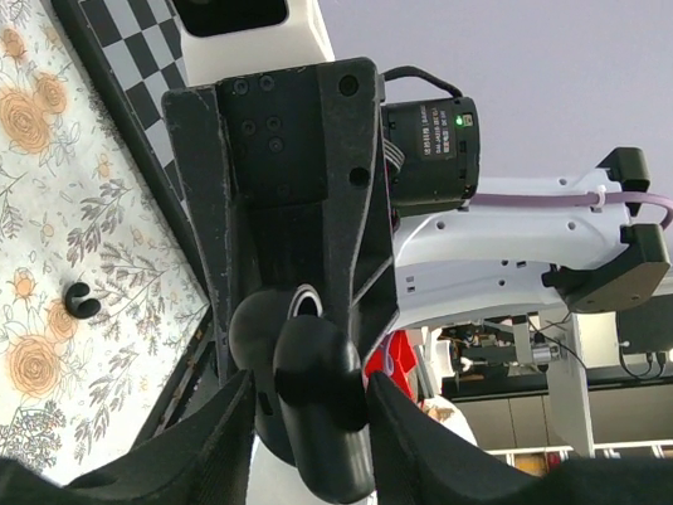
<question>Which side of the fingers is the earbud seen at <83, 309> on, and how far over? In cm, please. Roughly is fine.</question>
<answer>17 cm to the left.</answer>
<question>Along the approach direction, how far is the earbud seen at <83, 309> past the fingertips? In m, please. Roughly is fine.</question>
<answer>0.17 m from the fingertips.</answer>
